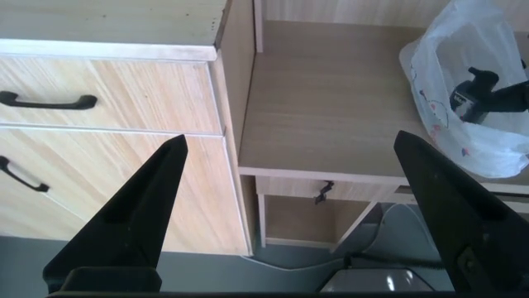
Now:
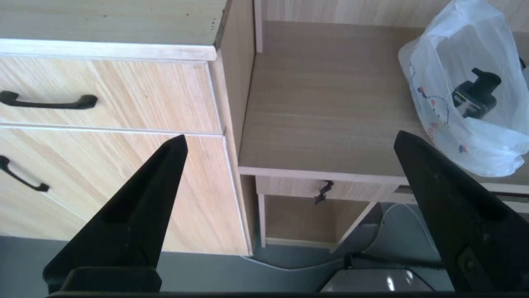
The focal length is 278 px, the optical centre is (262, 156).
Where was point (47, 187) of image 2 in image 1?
[47, 187]
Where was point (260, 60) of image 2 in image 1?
[261, 60]
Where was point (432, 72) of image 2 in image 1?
[433, 72]
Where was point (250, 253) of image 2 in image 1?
[250, 253]
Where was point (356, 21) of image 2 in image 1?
[357, 20]
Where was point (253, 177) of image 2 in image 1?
[253, 177]
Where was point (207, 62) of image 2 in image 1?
[207, 62]
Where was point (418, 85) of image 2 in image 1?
[420, 88]
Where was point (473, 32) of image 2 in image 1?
[474, 32]
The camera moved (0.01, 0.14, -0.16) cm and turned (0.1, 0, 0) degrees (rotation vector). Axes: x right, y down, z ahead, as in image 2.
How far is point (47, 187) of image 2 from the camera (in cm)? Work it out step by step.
Match in image 1: (47, 187)
Lens distortion: small
Without the rotation = (47, 187) rotated by (-0.1, 0, 0) degrees = (47, 187)
Parallax in x = 47 - 47 = 0 px, too small to triangulate
Depth ≈ 60.1 cm
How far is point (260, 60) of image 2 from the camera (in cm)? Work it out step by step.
Match in image 1: (261, 60)
Lens distortion: small
Without the rotation = (261, 60) rotated by (-0.1, 0, 0) degrees = (261, 61)
Parallax in x = 261 - 260 = 1 px, too small to triangulate
Depth ≈ 66.8 cm
